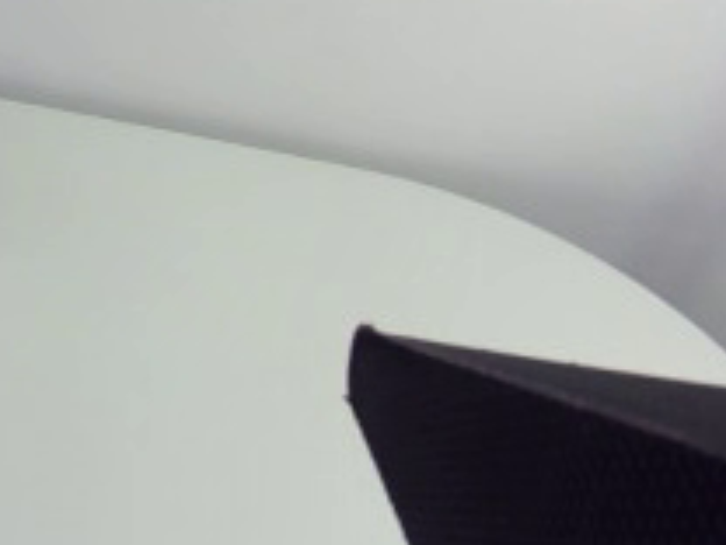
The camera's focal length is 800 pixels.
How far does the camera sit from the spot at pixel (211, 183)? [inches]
25.4 inches
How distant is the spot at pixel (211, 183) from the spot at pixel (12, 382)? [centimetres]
26.3 centimetres
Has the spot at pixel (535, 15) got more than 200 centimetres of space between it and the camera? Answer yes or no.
no
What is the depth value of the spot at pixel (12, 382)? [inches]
17.4 inches
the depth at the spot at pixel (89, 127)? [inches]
25.4 inches
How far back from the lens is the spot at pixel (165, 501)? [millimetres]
430 millimetres
